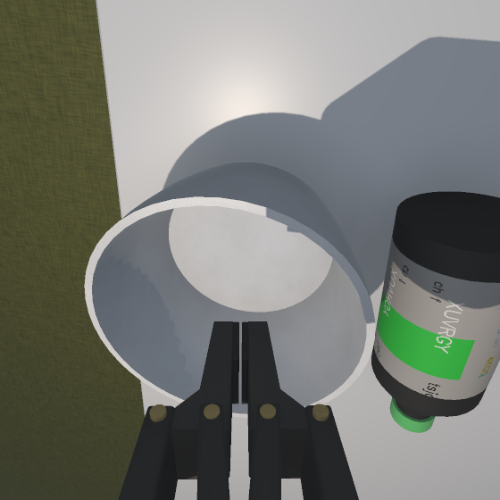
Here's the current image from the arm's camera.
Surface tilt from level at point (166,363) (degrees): 85 degrees
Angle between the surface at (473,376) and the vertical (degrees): 73 degrees
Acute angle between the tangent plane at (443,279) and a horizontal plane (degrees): 28 degrees
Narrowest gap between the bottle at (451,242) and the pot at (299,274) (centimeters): 2 centimetres
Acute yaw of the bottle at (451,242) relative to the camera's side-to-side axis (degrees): 86 degrees
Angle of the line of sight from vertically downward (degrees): 34 degrees
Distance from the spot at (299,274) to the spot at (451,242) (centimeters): 11 centimetres
